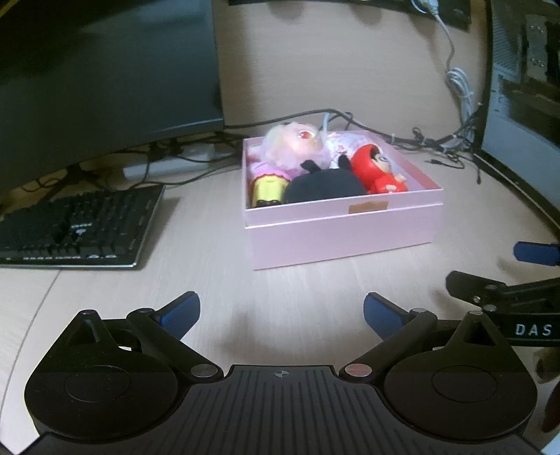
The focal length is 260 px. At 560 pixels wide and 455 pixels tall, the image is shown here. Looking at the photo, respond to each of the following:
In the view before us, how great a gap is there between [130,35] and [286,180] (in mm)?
320

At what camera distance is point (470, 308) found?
0.607ft

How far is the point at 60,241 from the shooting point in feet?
0.84

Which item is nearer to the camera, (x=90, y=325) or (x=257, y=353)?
(x=90, y=325)

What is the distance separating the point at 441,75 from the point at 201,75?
1.532ft

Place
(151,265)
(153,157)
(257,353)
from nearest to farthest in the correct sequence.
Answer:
(257,353) → (151,265) → (153,157)

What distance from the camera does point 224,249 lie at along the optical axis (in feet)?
0.90

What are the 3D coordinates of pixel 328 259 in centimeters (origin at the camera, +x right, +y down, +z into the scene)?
(4.5, 2.7, 24.9)

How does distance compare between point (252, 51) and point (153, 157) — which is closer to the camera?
point (252, 51)

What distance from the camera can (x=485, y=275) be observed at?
211 millimetres

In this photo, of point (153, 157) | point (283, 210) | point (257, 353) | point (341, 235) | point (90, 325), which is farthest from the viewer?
point (153, 157)

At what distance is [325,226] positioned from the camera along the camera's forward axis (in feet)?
0.74

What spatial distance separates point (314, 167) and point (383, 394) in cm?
22.6

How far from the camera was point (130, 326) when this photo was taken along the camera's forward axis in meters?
0.08

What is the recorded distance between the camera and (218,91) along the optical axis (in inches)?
12.37

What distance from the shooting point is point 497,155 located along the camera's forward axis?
14.09 inches

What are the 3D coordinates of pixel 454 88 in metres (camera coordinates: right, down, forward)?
(0.367, -0.302, 0.401)

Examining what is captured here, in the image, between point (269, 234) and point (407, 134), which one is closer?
point (269, 234)

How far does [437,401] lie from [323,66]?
0.50 m

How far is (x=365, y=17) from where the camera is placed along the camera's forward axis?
13.35 inches

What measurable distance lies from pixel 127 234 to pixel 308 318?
0.21m

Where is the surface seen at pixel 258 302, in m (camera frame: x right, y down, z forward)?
(-0.019, 0.060, 0.217)

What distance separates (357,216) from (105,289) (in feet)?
0.88
